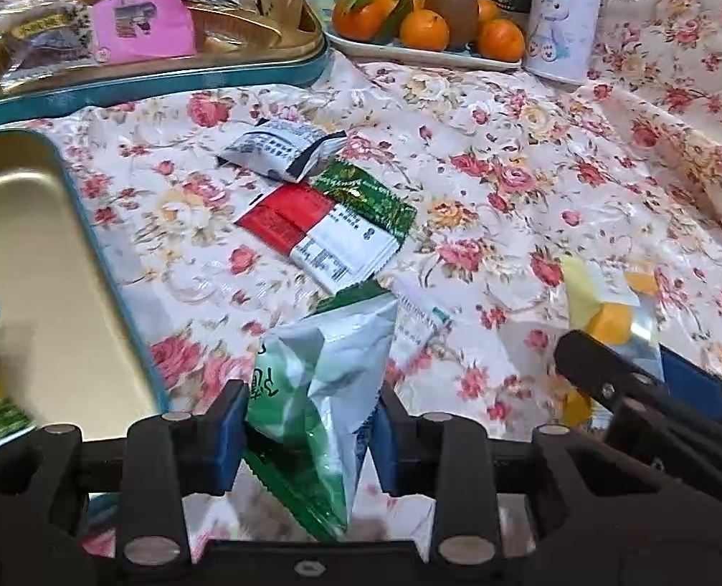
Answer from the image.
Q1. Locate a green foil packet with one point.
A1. x=364, y=196

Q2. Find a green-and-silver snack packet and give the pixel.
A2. x=327, y=367

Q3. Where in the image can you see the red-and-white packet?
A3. x=313, y=231

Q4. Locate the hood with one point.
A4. Not found.

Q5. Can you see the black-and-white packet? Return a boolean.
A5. True

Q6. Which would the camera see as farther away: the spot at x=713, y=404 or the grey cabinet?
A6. Can't see any grey cabinet.

